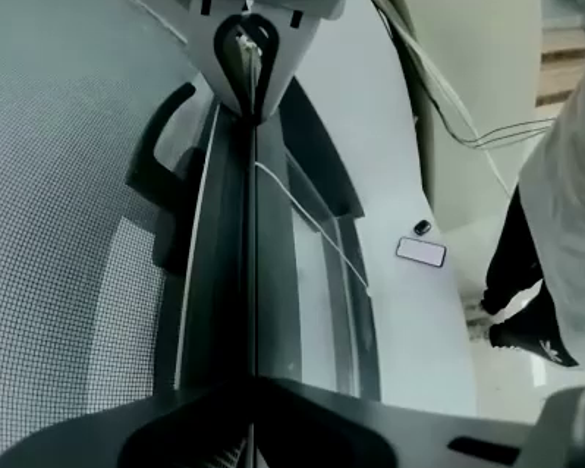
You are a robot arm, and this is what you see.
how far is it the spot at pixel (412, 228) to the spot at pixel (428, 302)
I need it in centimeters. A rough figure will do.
~29 centimeters.

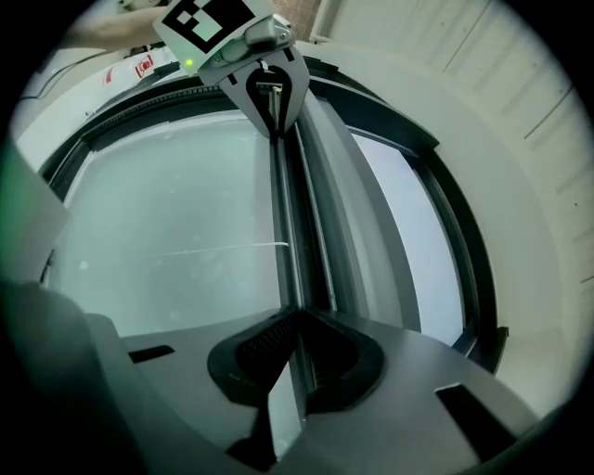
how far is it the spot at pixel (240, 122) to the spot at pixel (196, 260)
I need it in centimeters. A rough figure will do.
~35 centimeters.

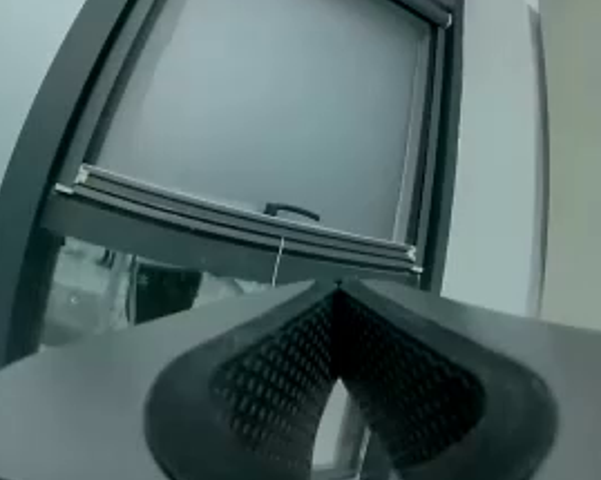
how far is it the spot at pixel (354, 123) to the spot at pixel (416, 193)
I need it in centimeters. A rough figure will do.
~26 centimeters.

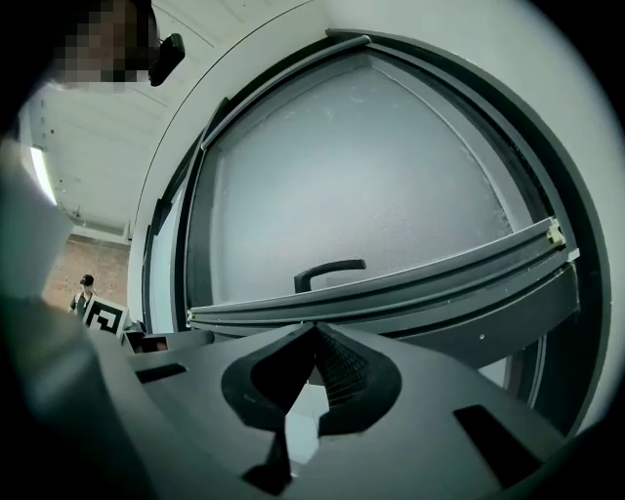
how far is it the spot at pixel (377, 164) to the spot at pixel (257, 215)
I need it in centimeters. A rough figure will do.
~32 centimeters.

